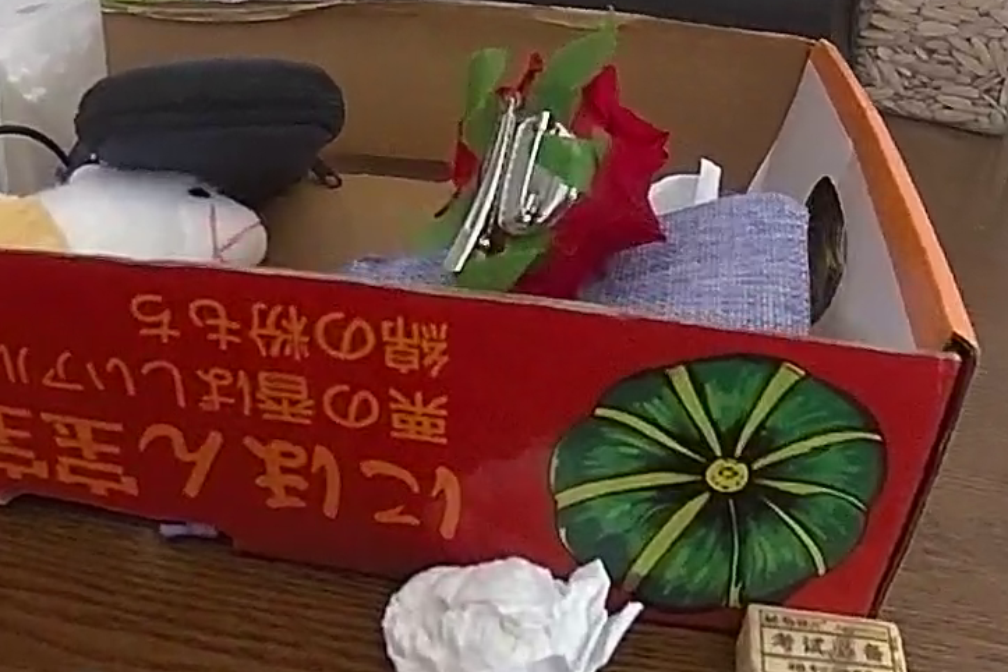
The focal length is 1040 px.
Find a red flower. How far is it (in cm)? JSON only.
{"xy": [602, 201], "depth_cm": 21.9}
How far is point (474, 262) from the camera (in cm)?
22.9
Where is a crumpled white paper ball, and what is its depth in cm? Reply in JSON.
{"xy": [502, 639], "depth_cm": 18.0}
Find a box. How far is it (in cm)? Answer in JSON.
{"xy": [174, 402], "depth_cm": 19.4}
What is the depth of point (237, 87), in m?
0.26
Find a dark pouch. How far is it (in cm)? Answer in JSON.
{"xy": [209, 123], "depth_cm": 26.2}
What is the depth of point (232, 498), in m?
0.21
